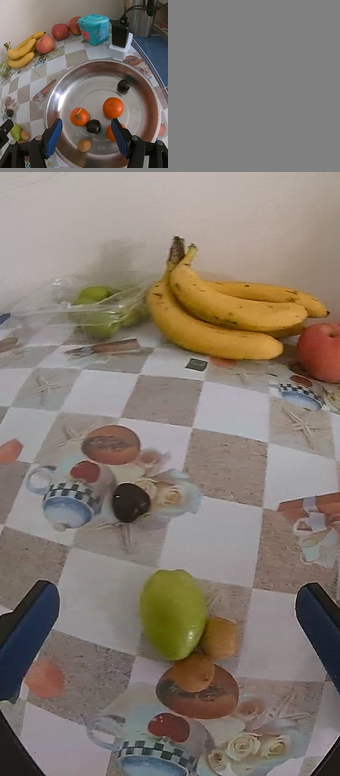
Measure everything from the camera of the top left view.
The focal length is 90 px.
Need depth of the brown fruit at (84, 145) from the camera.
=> About 14.9 centimetres
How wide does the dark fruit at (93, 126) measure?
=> About 2.9 centimetres
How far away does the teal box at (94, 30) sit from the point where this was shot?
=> About 20.7 centimetres
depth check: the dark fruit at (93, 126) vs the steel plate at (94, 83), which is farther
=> The steel plate
